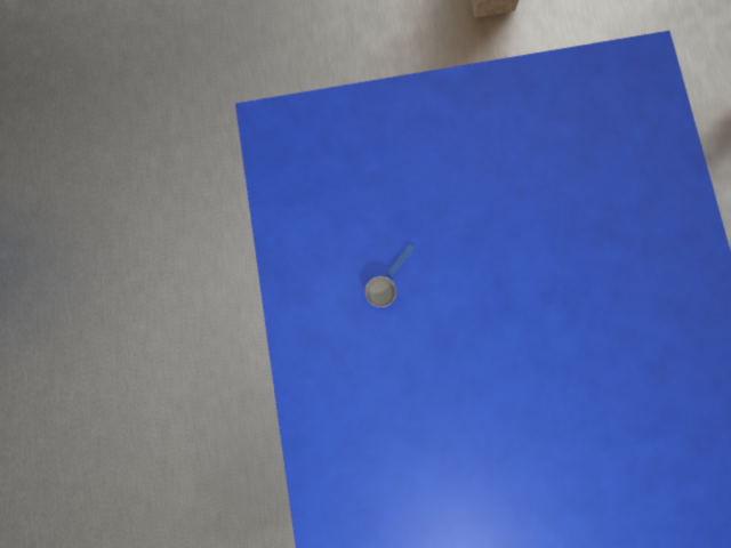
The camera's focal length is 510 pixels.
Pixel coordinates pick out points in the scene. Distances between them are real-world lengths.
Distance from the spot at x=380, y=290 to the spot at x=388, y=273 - 4.4 cm
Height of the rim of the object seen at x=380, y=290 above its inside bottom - 2.6 cm
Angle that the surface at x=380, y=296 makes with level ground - 1°
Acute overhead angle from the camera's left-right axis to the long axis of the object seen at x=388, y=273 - 52°
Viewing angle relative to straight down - 8°
